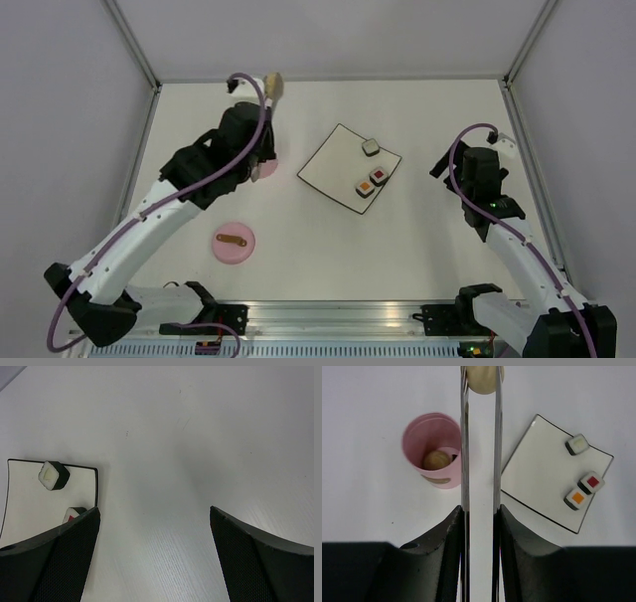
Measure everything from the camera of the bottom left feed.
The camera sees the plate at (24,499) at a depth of 37 cm.
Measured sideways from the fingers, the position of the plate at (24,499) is 25 cm to the left.
